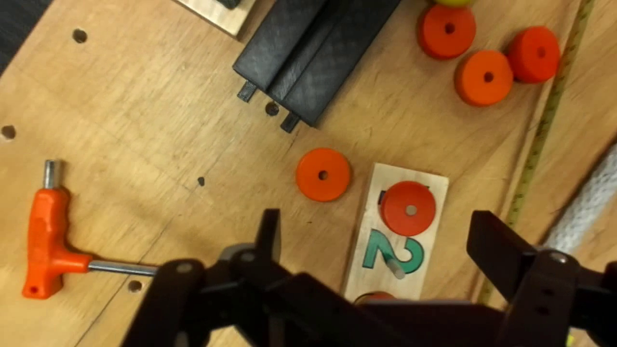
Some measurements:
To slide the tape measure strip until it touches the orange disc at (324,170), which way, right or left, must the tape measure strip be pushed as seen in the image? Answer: Left.
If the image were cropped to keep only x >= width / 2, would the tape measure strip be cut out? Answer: No.
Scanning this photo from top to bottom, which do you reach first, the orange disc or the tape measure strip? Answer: The tape measure strip.
